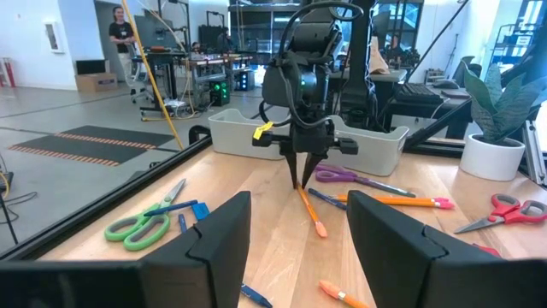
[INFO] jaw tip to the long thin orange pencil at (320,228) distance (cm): 29.9
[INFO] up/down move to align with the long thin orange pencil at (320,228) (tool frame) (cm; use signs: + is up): -17.3
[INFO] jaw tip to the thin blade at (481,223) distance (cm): 42.7
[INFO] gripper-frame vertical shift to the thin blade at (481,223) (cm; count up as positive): -17.7
